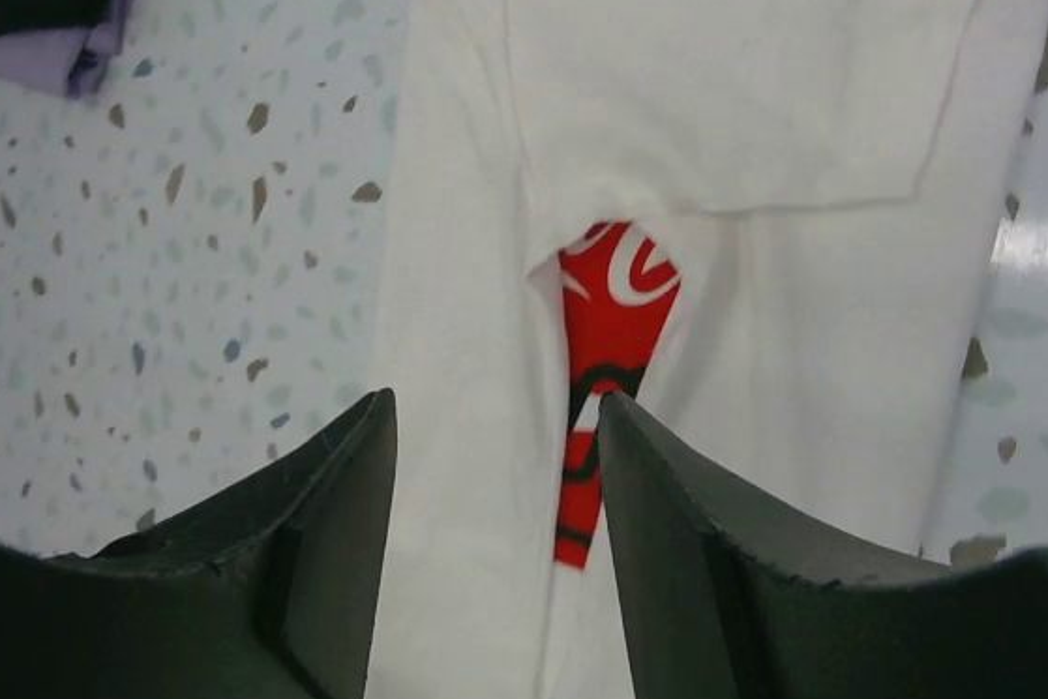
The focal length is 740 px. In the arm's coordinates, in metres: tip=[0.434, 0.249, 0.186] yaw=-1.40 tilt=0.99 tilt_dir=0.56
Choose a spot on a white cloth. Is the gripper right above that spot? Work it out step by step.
White cloth: at (807, 364)
Going straight down, the gripper lands at: (710, 367)
Offset right in the picture ≈ 0.036 m
Offset up in the picture ≈ 0.002 m
Picture right, in the arm's axes = (cos(yaw), sin(yaw)) = (cos(-1.40), sin(-1.40)) = (0.170, -0.985)
Picture up, in the arm's axes = (-sin(yaw), cos(yaw)) = (0.985, 0.170)
Move = offset right × picture right + offset up × picture up = 0.036 × (0.170, -0.985) + 0.002 × (0.985, 0.170) = (0.008, -0.035) m
Goal = tip + move = (0.434, 0.249) + (0.008, -0.035) = (0.442, 0.214) m
Distance to move = √(0.008² + (-0.035)²) = 0.036 m
Lined up (within 0.02 m)? 0.036 ≥ 0.02, so no
